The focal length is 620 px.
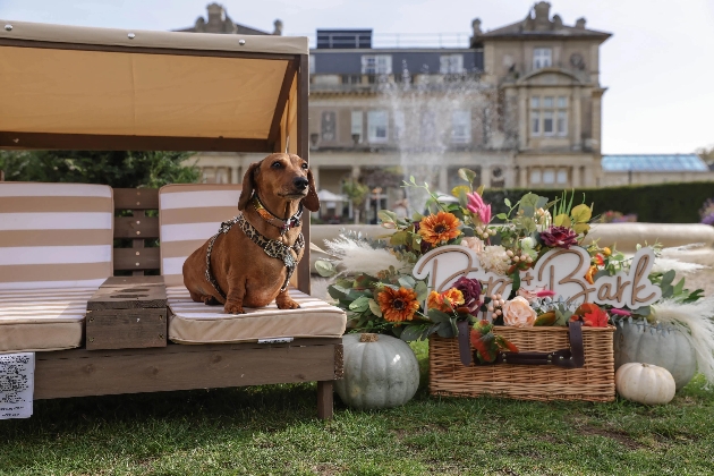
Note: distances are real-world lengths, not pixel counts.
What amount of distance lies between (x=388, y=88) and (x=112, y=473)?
1327 inches

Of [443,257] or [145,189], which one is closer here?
[443,257]

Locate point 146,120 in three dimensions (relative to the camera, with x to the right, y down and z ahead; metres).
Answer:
(-1.65, -0.92, 4.86)

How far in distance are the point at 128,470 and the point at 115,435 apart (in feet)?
1.40

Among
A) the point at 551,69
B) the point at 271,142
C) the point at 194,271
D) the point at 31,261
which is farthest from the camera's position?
the point at 551,69

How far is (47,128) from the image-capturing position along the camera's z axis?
493 cm

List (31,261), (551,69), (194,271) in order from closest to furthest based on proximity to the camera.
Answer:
(194,271)
(31,261)
(551,69)

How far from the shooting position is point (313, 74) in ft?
114

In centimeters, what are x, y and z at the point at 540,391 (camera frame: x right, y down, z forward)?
(97, 82, 330)

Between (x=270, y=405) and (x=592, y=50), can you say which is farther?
(x=592, y=50)

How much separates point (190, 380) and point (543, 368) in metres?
1.82

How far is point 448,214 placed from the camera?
140 inches

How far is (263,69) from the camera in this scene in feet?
13.5

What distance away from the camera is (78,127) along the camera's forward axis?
16.2 feet

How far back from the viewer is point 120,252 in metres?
4.54

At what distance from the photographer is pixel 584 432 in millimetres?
2838

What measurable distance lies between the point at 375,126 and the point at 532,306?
3187 centimetres

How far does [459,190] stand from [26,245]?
9.50 ft

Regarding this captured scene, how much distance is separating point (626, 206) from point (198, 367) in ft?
60.2

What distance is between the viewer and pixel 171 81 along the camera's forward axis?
4.16m

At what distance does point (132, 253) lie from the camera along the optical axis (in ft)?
14.8

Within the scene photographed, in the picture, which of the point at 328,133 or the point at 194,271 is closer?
the point at 194,271

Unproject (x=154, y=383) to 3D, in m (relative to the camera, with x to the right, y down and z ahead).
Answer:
(-0.88, 0.63, 2.68)
